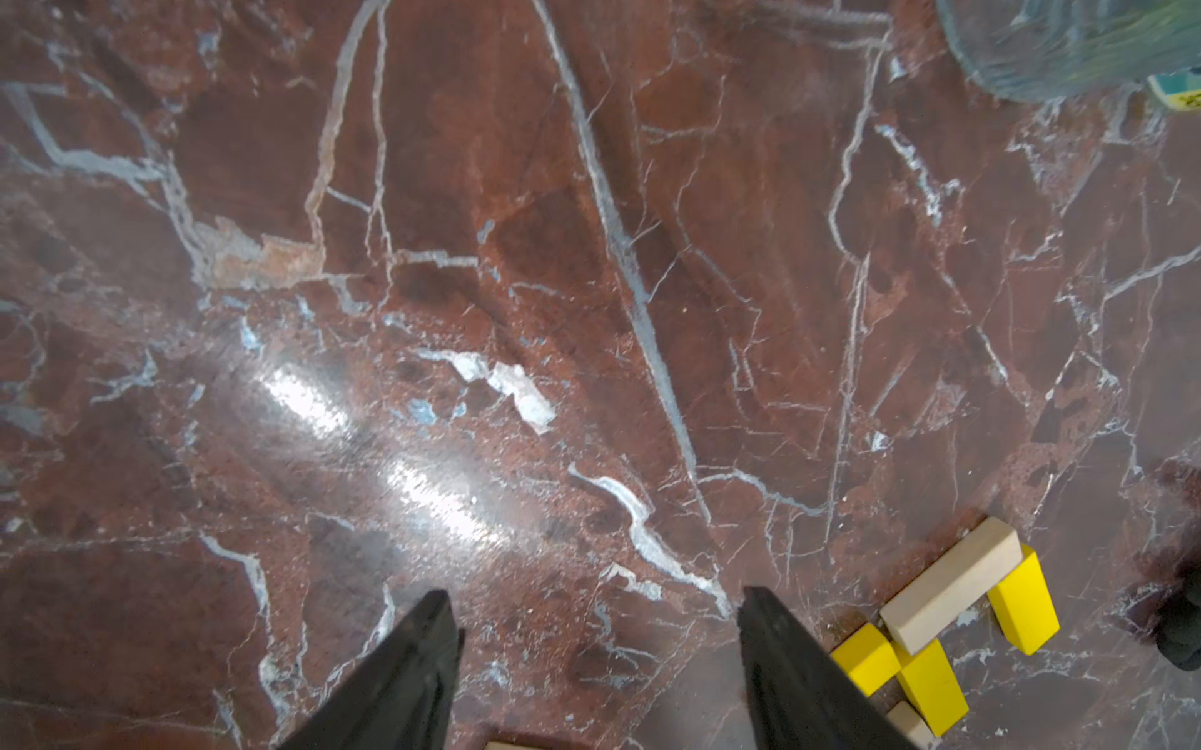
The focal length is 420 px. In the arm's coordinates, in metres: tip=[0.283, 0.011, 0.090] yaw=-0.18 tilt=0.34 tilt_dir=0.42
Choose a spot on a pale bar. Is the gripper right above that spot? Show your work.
Pale bar: at (949, 594)
Where the gripper would land: (542, 450)
Offset right in the picture: about 0.233 m
Offset up in the picture: about -0.111 m
Picture right, in the arm's axes = (cos(yaw), sin(yaw)) = (cos(-0.18), sin(-0.18)) = (0.984, -0.179)
Picture up, in the arm's axes = (-sin(yaw), cos(yaw)) = (0.179, 0.984)
Move = offset right * picture right + offset up * picture up = 0.233 * (0.984, -0.179) + (-0.111) * (0.179, 0.984) = (0.209, -0.151) m
Goal = tip + move = (0.283, 0.011) + (0.209, -0.151) = (0.492, -0.140) m
Length of the move = sqrt(0.209^2 + (-0.151)^2) = 0.258 m
Lined up (within 0.02 m)? 0.258 >= 0.02, so no
